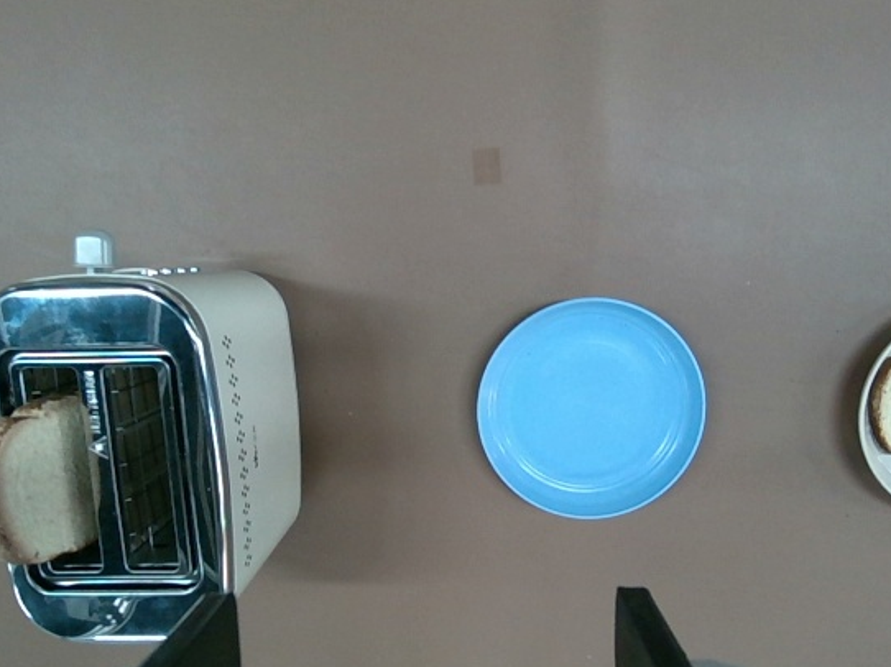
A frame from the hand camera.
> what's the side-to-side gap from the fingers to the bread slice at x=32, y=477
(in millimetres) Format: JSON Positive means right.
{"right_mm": -257}
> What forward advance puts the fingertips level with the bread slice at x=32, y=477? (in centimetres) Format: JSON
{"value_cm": 21.7}
